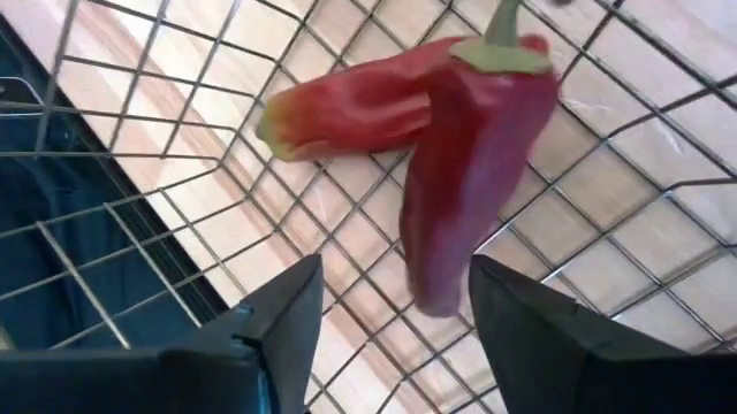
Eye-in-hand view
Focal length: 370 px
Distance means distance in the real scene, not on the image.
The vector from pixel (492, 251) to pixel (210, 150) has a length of 196 millimeters.
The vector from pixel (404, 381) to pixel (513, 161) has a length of 150 millimeters.
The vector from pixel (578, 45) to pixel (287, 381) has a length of 157 millimeters.
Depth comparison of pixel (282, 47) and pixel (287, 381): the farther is pixel (282, 47).
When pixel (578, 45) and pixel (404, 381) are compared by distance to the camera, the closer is pixel (578, 45).
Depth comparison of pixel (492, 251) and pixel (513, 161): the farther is pixel (492, 251).
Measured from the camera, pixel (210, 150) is 258 millimeters away.
